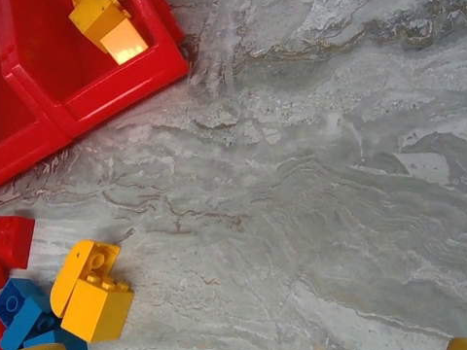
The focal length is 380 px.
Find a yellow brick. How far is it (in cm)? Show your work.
Pixel: (97, 310)
Edges: (87, 340), (107, 280)
Span in pixels = sqrt((107 - 87)**2 + (340 - 280)**2) = 63 px
Physical span ~ 4.5 cm
Distance from the camera = focal length * physical span / span in pixels = 380 * 4.5 / 63 = 27.1 cm
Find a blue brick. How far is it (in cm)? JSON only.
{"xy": [9, 302], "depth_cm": 32.2}
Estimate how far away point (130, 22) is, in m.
0.325
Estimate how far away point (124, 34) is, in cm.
32.5
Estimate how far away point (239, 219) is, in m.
0.285
